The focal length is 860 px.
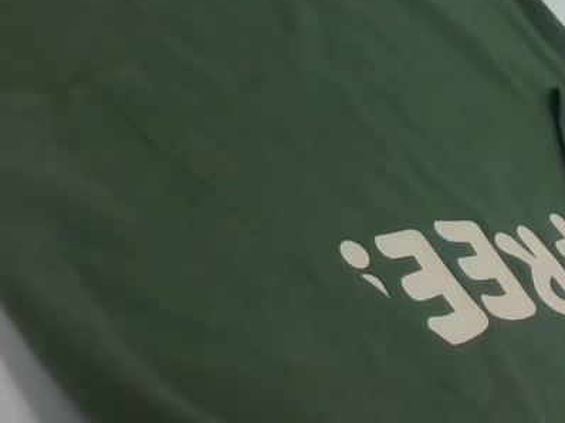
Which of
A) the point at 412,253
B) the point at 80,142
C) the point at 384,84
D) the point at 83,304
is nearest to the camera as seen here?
the point at 83,304

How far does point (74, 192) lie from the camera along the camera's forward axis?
0.279 metres

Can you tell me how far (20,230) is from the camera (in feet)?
0.845

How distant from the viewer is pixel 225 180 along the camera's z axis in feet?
1.062

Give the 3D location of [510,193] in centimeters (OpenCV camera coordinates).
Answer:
(11.4, -0.9, 43.1)

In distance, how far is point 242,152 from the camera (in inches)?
13.42

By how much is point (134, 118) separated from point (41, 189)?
0.196ft

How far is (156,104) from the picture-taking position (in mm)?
334

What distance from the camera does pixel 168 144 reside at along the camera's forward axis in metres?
0.321

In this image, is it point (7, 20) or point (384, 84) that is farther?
point (384, 84)

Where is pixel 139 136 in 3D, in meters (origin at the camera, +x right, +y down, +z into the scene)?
(-0.052, -0.027, 0.316)

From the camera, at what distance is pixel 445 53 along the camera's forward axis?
499 millimetres

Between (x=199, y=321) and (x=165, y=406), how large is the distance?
1.38 inches

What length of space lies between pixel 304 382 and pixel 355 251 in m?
0.075

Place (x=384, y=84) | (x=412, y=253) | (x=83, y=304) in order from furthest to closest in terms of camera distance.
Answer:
(x=384, y=84), (x=412, y=253), (x=83, y=304)

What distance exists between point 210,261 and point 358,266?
2.65 inches

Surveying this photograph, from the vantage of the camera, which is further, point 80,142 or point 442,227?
point 442,227

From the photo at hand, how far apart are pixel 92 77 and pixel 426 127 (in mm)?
178

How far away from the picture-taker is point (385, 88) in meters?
0.436

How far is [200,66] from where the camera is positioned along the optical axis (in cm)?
36.7

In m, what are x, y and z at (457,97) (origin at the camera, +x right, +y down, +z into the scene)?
(0.095, -0.062, 0.471)

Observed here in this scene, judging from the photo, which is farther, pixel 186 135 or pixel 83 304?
pixel 186 135

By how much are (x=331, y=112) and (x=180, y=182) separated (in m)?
0.110
